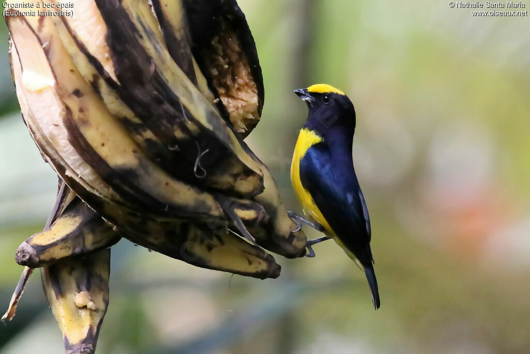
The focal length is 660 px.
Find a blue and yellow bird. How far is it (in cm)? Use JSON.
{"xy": [332, 178], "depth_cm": 30.3}
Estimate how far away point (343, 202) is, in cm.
30.4
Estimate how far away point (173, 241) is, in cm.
19.2
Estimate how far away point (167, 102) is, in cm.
17.1
